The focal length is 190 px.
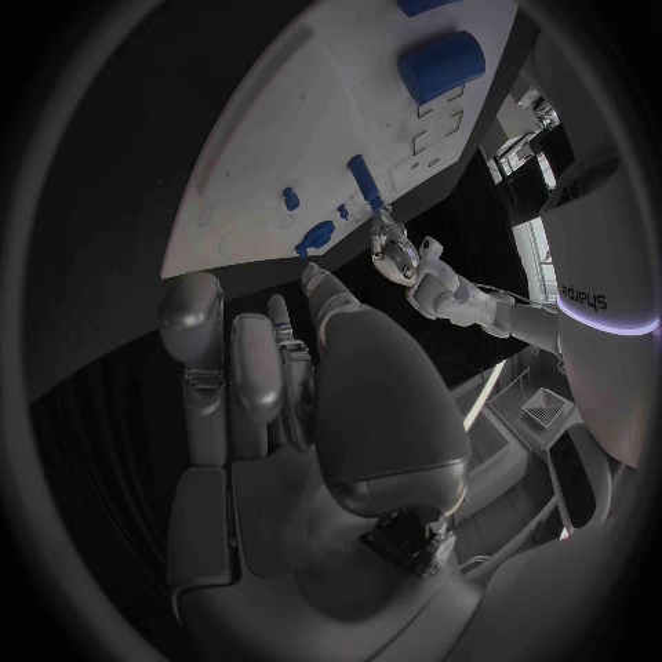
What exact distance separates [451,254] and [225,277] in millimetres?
1536

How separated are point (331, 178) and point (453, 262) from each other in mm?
1472

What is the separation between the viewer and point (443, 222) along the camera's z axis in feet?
3.85

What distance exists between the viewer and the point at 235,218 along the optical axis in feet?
0.52

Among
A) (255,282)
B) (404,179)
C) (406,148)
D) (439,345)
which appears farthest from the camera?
(439,345)

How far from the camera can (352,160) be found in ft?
0.49

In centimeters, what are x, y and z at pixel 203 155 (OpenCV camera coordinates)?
(-8.1, -9.1, 8.3)

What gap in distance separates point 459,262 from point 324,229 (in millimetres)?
1431

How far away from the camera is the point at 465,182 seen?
1.04m

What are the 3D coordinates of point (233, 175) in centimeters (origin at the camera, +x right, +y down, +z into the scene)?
(-6.3, -8.3, 9.8)

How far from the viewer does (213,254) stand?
186 mm

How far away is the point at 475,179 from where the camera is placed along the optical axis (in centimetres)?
101.1

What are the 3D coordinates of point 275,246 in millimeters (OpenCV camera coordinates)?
(-82, -106, 272)

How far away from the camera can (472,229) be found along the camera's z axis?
3.682 feet

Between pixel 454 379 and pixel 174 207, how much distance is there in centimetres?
166.0

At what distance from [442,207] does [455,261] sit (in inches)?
13.97

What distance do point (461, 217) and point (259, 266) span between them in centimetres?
155.5

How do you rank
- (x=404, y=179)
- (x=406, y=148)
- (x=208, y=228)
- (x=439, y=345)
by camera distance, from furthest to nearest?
1. (x=439, y=345)
2. (x=404, y=179)
3. (x=406, y=148)
4. (x=208, y=228)

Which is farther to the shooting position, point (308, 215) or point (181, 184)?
point (308, 215)

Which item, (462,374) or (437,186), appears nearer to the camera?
(437,186)

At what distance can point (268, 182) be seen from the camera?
125mm

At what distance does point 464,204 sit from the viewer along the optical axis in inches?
43.08
